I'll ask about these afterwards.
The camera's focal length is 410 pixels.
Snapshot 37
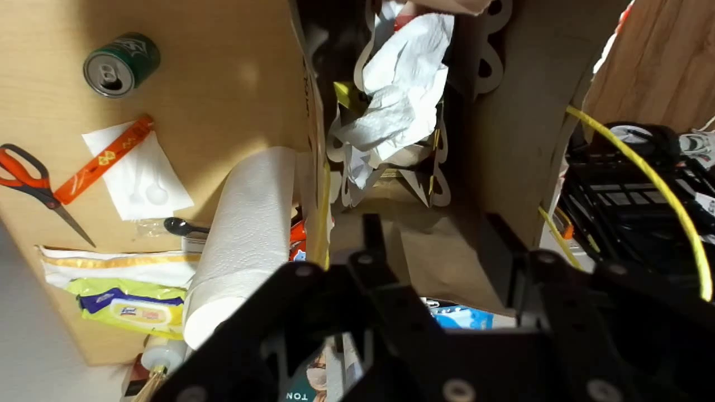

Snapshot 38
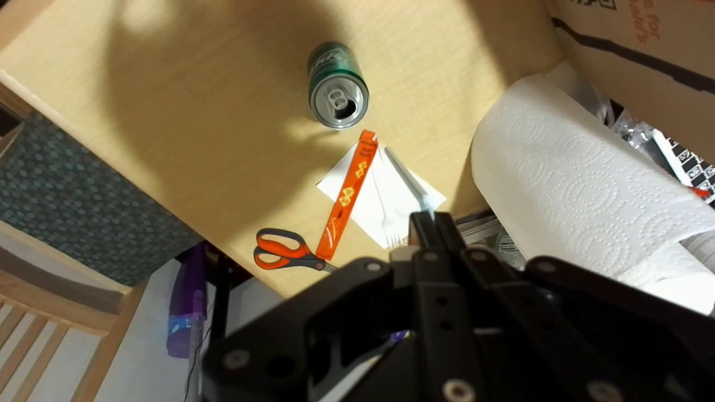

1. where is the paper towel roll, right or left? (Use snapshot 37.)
Left.
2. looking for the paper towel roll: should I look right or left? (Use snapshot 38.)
Right.
